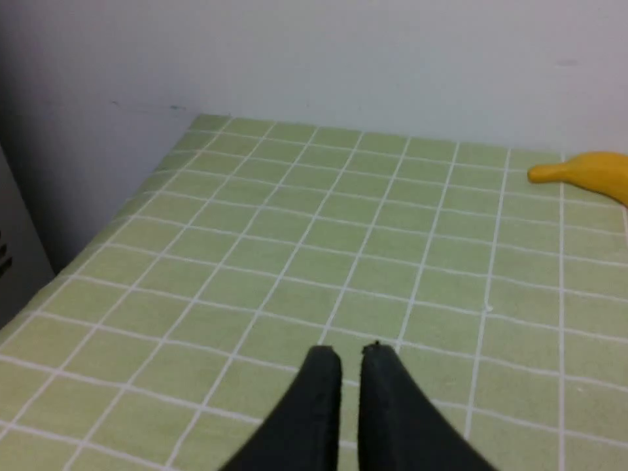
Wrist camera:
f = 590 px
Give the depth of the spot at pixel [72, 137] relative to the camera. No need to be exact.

72 cm

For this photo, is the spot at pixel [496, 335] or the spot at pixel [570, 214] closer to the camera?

The spot at pixel [496, 335]

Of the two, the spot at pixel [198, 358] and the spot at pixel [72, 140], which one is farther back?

The spot at pixel [72, 140]

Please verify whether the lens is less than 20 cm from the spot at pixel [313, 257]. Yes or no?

No

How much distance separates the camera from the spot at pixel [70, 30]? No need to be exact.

63 cm

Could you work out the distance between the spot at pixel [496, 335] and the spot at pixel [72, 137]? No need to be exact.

57 cm

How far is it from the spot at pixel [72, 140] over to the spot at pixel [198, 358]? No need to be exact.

47 cm

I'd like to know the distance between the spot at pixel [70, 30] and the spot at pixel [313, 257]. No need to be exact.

39 cm

